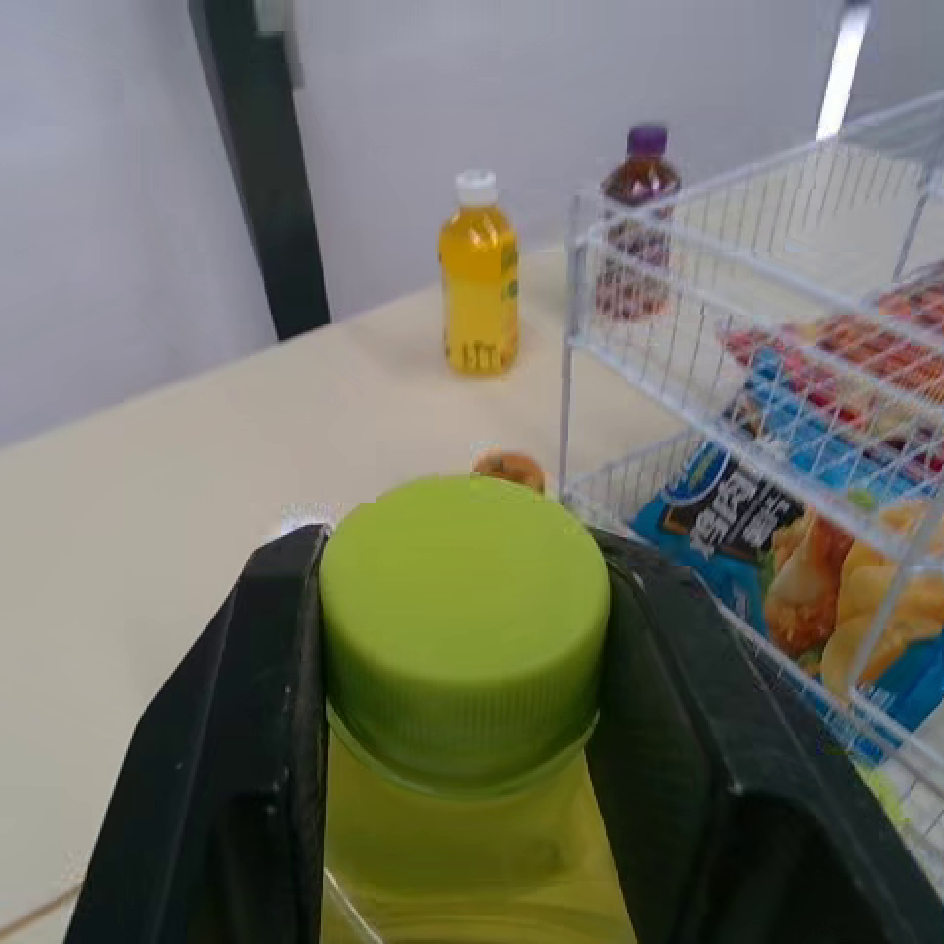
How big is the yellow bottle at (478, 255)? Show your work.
Real size: about 15.0 cm
Opposite edges: (478, 172), (478, 372)
Apparent size = 372 - 172 = 200 px
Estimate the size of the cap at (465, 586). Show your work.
Real size: about 3.3 cm
Opposite edges: (465, 476), (465, 789)
Apparent size = 789 - 476 = 313 px
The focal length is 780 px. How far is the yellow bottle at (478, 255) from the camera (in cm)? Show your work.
Distance = focal length * real size / apparent size = 780 * 15.0 / 200 = 58.5 cm
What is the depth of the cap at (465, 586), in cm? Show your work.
Distance = focal length * real size / apparent size = 780 * 3.3 / 313 = 8.2 cm
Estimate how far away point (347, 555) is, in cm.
8.2
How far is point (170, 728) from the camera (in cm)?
6.4
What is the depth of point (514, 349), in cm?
62.7
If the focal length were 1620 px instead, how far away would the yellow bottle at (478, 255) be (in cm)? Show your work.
Distance = focal length * real size / apparent size = 1620 * 15.0 / 200 = 121.5 cm
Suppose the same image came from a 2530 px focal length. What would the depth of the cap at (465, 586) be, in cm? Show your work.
Distance = focal length * real size / apparent size = 2530 * 3.3 / 313 = 26.7 cm
